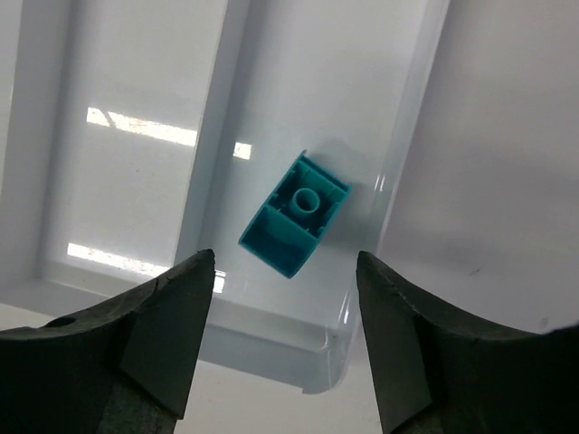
Question: How far left or right of the fingertips is the white tray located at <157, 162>?
A: left by 79 mm B: right by 79 mm
Answer: A

Question: From the fingertips, how far forward (along the gripper axis) is the teal blue lego?
A: 23 mm B: 39 mm
Answer: A

Question: How far away along the pointing direction is the white tray from the gripper fingertips?
A: 78 mm B: 45 mm
Answer: A

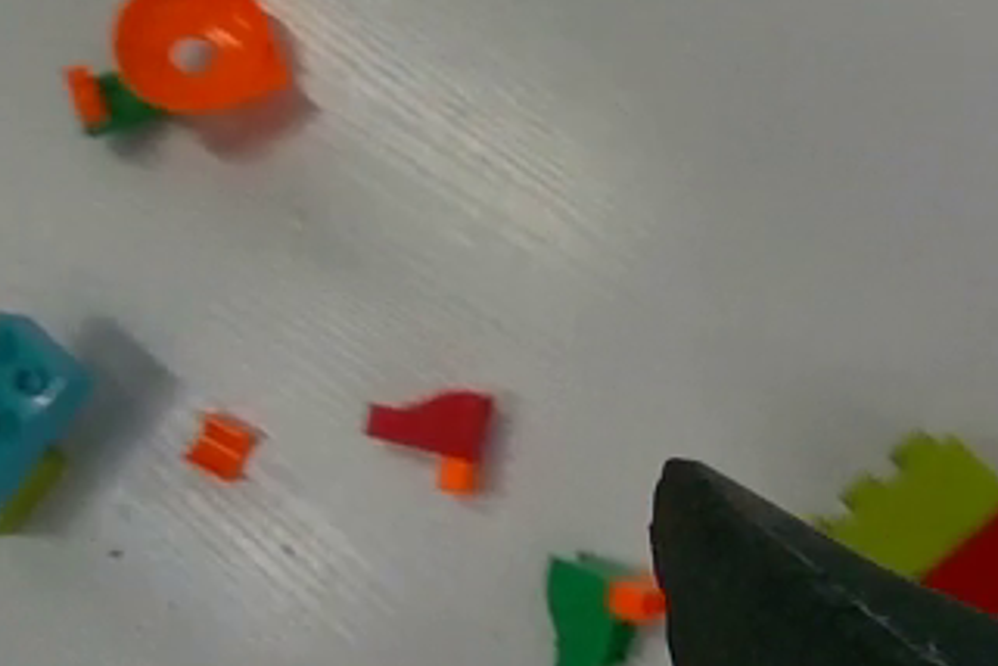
Question: How far left or right of the fingertips is the teal blue lego located at <17, 393>?
A: right by 90 mm B: left by 90 mm
Answer: B

Question: From the fingertips, how far forward (along the gripper axis) is the teal blue lego located at <17, 393>?
A: 132 mm B: 87 mm
Answer: A

